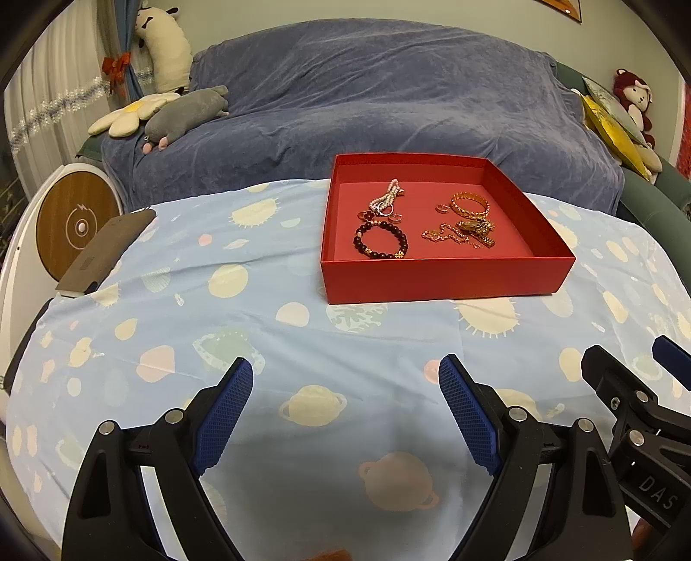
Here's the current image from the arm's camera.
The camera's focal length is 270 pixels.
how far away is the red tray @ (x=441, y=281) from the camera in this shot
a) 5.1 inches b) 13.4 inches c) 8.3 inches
c)
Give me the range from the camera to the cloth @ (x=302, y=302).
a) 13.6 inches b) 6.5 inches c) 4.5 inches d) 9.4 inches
d)
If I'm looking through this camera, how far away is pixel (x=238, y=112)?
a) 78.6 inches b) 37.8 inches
b)
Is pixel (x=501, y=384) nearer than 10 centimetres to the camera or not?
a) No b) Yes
a)
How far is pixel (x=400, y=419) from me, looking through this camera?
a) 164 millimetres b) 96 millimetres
a)
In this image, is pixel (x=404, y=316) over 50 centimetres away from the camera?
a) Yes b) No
b)
